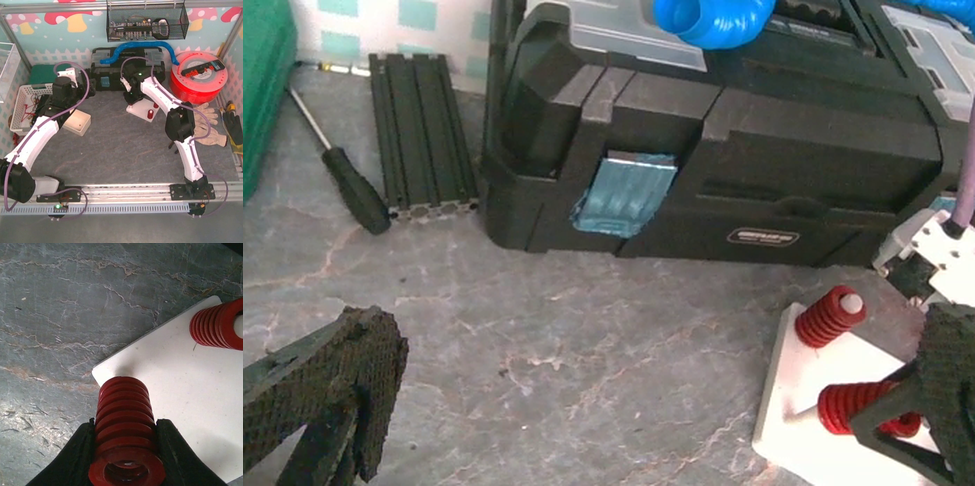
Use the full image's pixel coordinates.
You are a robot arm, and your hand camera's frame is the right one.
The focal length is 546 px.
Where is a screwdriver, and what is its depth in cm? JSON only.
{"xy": [342, 171], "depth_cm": 37.9}
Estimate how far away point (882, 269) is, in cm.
25.7
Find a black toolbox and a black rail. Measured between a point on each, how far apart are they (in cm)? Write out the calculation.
Black toolbox: at (768, 150), depth ≈ 33.1 cm
Black rail: at (421, 129), depth ≈ 42.1 cm
Difference in the image plane ≈ 25.2 cm
Depth difference = 42.1 - 33.1 = 9.0 cm
Straight-line distance = √(difference in the image plane² + depth difference²) = √(25.2² + 9.0²) = 26.8 cm
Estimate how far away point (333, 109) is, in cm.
42.3
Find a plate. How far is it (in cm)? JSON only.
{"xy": [798, 439], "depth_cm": 37.4}
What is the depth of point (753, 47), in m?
0.343
